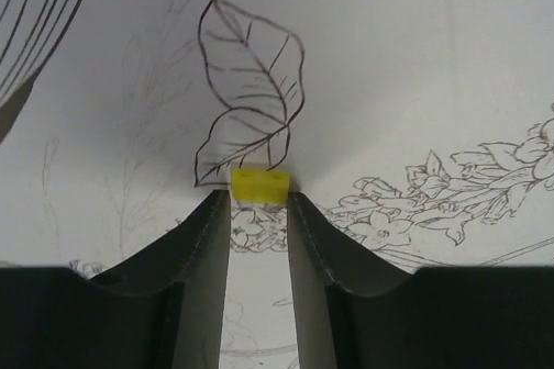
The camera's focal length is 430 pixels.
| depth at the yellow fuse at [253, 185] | 6 in |
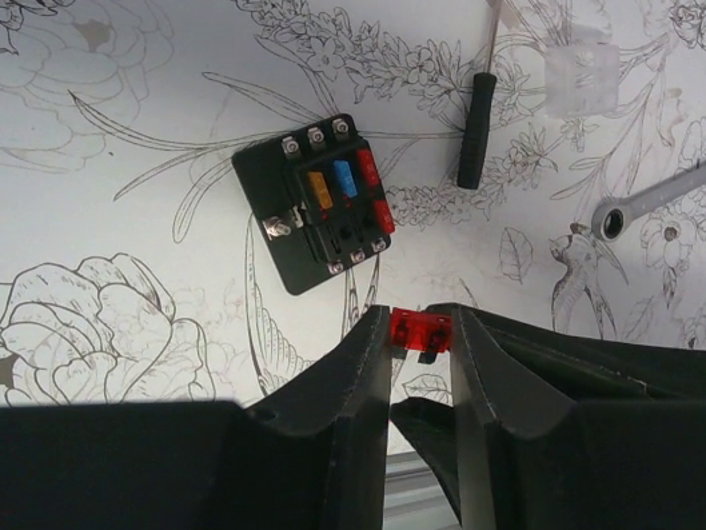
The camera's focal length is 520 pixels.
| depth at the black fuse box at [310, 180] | 11 in |
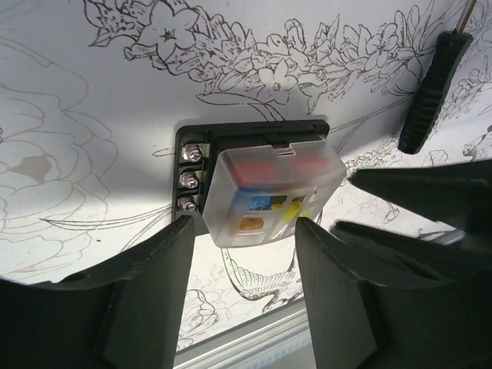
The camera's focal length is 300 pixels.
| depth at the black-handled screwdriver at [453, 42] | 6 in |
